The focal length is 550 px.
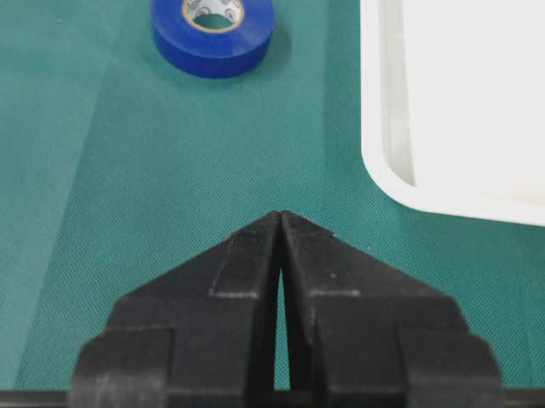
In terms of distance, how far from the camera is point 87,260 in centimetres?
26.8

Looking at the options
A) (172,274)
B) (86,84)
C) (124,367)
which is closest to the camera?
(124,367)

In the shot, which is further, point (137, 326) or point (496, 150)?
point (496, 150)

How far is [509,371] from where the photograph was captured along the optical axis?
0.27 meters

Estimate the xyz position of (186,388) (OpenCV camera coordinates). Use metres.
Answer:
(-0.011, 0.024, 0.075)

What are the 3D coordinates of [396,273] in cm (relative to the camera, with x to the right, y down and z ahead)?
(2.4, 1.2, 10.6)

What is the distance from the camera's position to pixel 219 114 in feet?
1.04

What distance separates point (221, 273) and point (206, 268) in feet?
0.04

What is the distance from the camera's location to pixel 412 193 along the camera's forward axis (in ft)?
0.86

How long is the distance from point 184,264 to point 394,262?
0.636 feet

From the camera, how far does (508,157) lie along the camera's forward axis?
32.6 cm

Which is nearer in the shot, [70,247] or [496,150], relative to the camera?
[70,247]

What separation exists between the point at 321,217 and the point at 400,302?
0.675 feet

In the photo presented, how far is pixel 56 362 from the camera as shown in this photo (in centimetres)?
24.6

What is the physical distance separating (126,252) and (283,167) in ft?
0.32

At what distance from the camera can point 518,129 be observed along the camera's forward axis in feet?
1.10

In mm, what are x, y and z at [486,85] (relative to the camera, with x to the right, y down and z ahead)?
(137, -80, 348)

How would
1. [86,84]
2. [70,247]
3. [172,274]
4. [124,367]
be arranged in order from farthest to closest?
[86,84] → [70,247] → [172,274] → [124,367]

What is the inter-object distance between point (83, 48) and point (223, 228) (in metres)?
0.14

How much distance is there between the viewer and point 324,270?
0.315 ft

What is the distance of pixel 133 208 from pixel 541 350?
8.60 inches

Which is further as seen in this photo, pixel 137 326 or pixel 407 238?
pixel 407 238

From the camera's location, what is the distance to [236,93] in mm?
324
